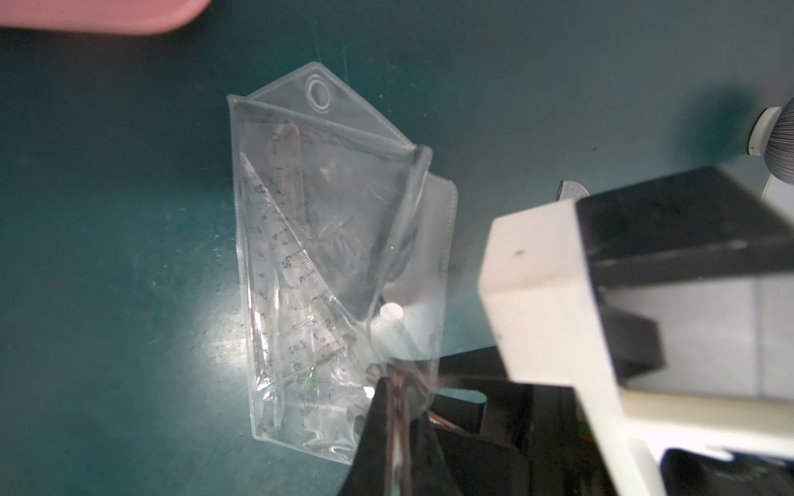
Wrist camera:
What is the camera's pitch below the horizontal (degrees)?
57
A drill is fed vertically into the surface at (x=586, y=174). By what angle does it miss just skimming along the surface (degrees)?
90
